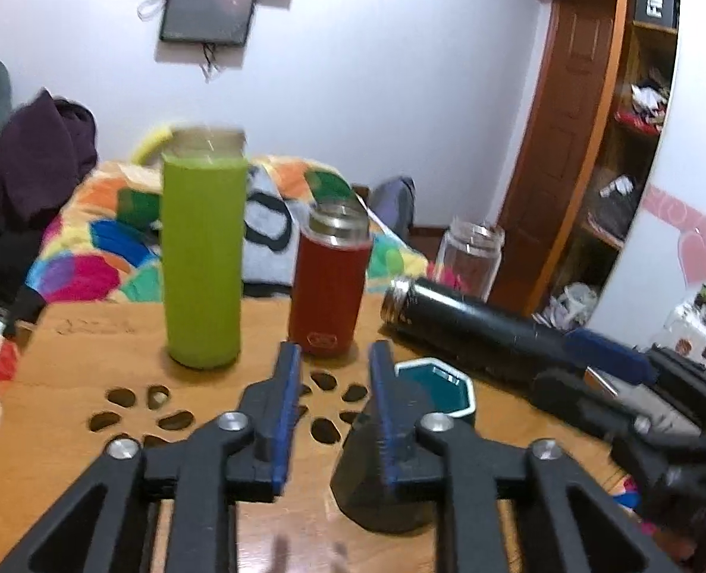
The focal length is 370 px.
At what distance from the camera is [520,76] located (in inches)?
81.26

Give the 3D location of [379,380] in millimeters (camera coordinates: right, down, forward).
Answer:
(8, 26, 100)

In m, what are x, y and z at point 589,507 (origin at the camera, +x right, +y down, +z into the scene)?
(0.048, 0.045, 0.052)

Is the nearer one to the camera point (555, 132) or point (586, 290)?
point (586, 290)

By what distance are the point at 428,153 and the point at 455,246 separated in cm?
193.8

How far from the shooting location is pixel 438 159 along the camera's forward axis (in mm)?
2166

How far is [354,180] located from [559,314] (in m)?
1.31

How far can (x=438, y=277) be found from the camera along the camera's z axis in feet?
1.29

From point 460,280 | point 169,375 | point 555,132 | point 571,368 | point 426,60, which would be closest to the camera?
point 169,375

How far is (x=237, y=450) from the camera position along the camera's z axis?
0.08 meters

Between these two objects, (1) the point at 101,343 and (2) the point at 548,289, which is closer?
(1) the point at 101,343

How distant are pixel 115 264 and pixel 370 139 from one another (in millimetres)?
1660

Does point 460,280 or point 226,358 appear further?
point 460,280

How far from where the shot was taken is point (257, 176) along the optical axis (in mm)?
662

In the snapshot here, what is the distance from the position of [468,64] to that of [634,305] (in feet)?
5.50

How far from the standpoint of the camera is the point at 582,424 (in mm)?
111

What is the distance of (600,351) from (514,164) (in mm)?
2590

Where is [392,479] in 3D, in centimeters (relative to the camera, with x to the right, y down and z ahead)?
(0.9, 4.0, 6.9)

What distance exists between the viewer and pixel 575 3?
1548mm

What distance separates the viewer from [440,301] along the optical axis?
336 millimetres

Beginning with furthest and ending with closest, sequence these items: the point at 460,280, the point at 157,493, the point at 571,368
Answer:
the point at 460,280 → the point at 571,368 → the point at 157,493

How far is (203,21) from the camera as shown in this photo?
117.7cm

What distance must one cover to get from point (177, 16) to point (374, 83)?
1073 millimetres
